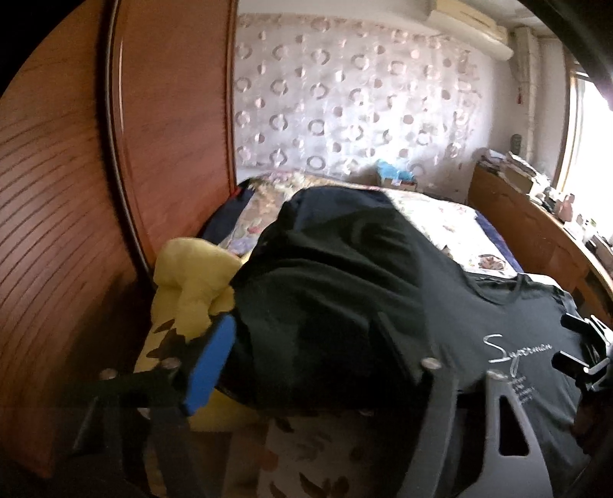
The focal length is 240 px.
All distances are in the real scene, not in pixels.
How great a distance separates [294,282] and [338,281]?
0.102 feet

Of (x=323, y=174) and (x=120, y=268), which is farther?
(x=323, y=174)

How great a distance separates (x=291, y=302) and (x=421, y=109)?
2024 millimetres

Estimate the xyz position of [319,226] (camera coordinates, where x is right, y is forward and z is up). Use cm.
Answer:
(2.0, 23.1, 3.2)

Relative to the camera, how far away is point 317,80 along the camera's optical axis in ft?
4.626

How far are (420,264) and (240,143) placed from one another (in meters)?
1.961

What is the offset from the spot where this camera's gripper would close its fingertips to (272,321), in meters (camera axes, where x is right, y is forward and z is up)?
(-0.016, 0.014, -0.004)

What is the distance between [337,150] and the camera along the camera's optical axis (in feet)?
5.774

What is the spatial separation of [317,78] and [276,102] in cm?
37.6

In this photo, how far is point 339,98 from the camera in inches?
58.57

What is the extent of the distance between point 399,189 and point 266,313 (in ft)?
5.776

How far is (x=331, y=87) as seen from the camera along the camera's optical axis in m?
1.442

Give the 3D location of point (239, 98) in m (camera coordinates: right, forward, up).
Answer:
(-0.475, 1.540, 1.289)

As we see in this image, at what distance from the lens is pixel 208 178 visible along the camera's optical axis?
2.694ft

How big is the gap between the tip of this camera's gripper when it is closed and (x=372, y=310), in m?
0.055

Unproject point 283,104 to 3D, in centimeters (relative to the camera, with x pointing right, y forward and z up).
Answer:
(-11.8, 155.6, 120.8)

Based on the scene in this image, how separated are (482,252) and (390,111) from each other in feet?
4.330

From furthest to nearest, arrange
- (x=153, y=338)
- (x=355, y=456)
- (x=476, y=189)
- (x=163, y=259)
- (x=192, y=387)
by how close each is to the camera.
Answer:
(x=476, y=189) > (x=163, y=259) > (x=153, y=338) > (x=355, y=456) > (x=192, y=387)

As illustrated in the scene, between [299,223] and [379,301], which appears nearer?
[379,301]

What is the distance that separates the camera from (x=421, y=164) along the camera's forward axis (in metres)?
1.712

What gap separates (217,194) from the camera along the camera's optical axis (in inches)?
36.32

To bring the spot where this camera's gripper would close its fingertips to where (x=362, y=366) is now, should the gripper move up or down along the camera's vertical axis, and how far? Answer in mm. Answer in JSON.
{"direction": "down", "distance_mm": 27}

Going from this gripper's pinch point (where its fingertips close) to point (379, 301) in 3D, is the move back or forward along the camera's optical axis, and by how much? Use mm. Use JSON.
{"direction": "forward", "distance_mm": 29}

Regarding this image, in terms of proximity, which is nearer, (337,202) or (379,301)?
(379,301)

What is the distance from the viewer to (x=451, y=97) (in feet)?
4.218

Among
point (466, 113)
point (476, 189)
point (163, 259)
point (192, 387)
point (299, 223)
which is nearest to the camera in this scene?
point (192, 387)

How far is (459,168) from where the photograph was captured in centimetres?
164.6
